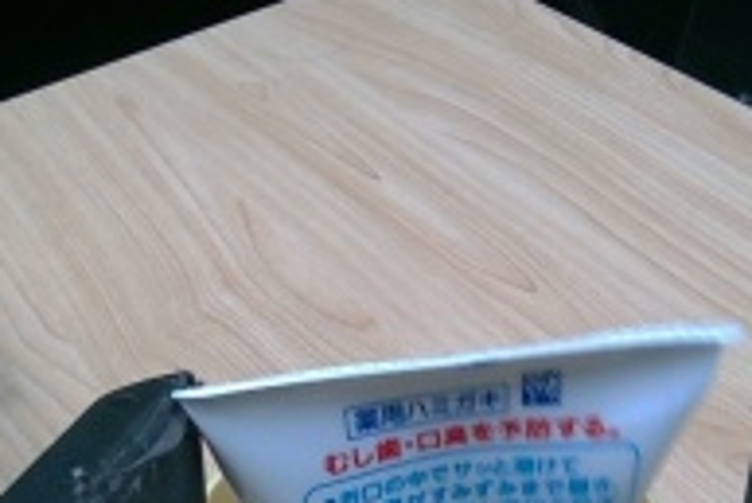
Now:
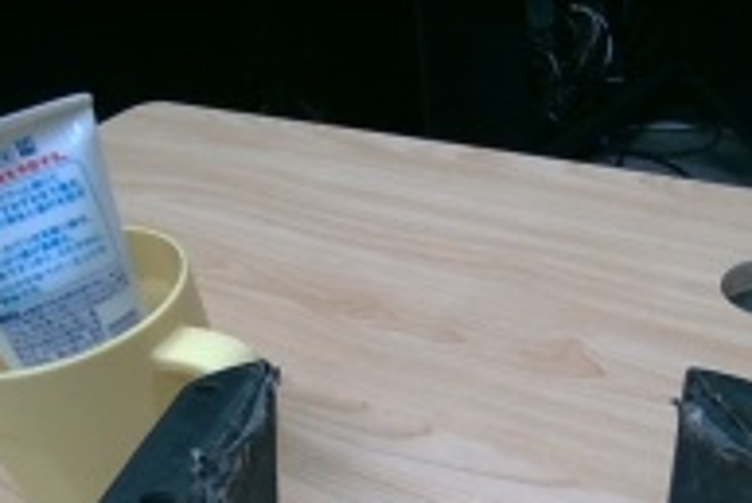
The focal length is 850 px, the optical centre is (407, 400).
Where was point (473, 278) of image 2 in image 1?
out of view
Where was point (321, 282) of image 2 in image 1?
hidden
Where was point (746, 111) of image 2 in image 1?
out of view
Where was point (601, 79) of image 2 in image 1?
out of view
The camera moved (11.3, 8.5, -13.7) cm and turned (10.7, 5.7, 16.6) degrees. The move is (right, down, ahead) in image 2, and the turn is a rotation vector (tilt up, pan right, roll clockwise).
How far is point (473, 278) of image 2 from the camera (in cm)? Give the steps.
Same point in image 1: out of view, so can't triangulate
Estimated depth ≈ 42.7 cm
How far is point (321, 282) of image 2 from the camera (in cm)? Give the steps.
Same point in image 1: hidden, so can't triangulate
Estimated depth ≈ 44.5 cm
